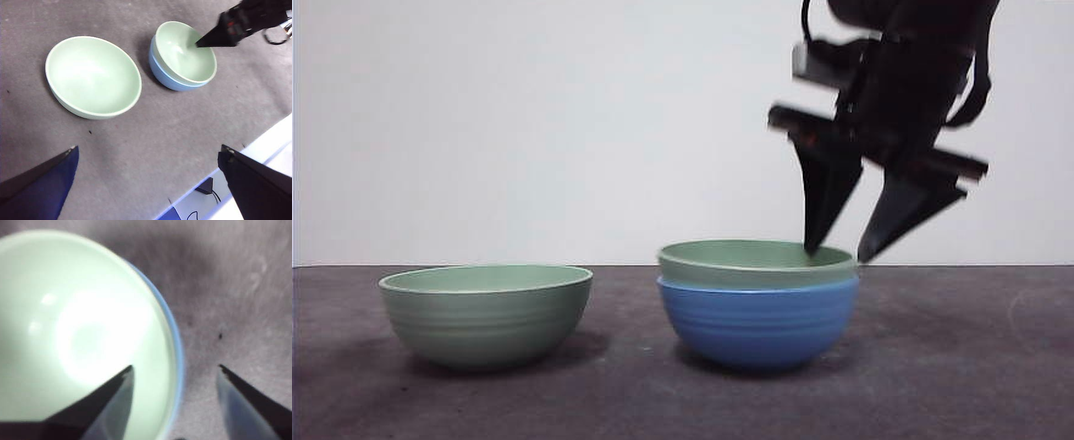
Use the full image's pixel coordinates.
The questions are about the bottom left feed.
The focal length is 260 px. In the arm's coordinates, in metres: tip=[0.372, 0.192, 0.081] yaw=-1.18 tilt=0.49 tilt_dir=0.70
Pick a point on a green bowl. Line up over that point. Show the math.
Green bowl: pixel (71, 339)
Going straight down, the gripper lands at: (180, 369)
Error right in the image: about -0.090 m
Error up in the image: about 0.017 m
Image right, in the arm's axes = (cos(yaw), sin(yaw)) = (cos(-1.18), sin(-1.18)) = (0.381, -0.925)
Image up, in the arm's axes = (-sin(yaw), cos(yaw)) = (0.925, 0.381)
Move = error right * image right + error up * image up = -0.090 * (0.381, -0.925) + 0.017 * (0.925, 0.381) = (-0.019, 0.090) m
New position = tip + move = (0.372, 0.192) + (-0.019, 0.090) = (0.353, 0.282) m
Distance to move = sqrt((-0.019)^2 + 0.090^2) = 0.092 m
Already lined up (within 0.02 m)? 0.092 >= 0.02, so no
